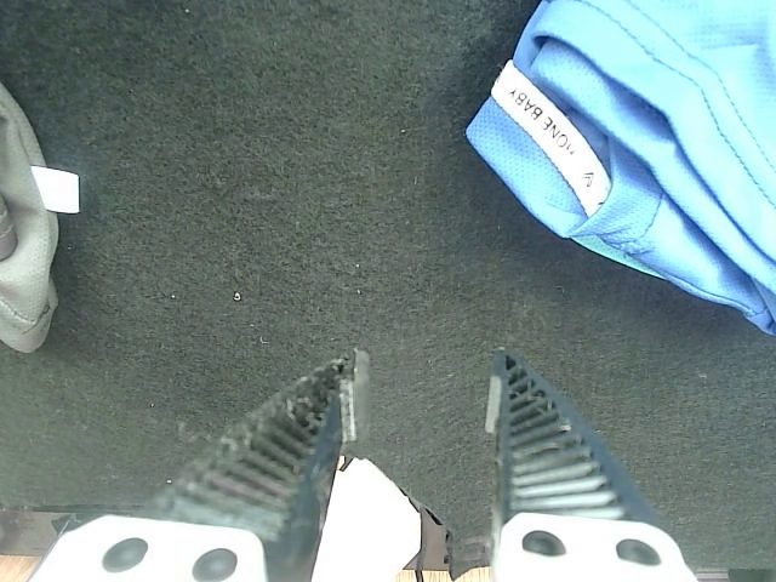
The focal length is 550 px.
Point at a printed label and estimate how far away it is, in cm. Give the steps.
Pixel: (521, 100)
Endpoints: (502, 73), (604, 199)
Size in the image = √((604 - 502)² + (199 - 73)²) = 162 px
Actual size ≈ 4.9 cm
Distance = focal length · actual size / size in the image = 550 · 4.9 / 162 = 16.6 cm
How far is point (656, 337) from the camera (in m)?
0.235
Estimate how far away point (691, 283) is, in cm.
17.9
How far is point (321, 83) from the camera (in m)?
0.195
